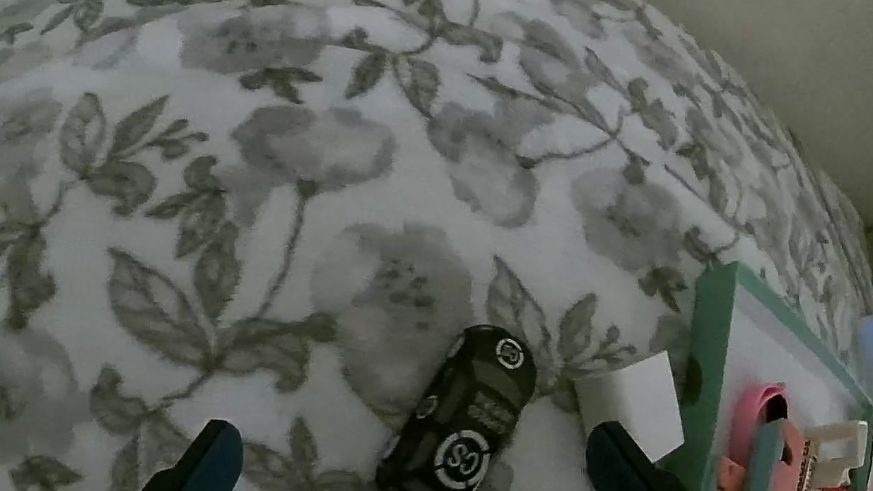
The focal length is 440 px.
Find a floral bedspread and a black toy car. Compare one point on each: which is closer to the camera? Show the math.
Floral bedspread: at (199, 142), depth ≈ 15.8 cm
Black toy car: at (462, 422), depth ≈ 13.1 cm
Compare the depths: 13.1 < 15.8
Closer to the camera: black toy car
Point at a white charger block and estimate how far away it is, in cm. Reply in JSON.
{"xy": [639, 393], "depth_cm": 15.0}
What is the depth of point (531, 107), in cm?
18.8
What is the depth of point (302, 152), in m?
0.169
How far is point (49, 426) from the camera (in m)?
0.116
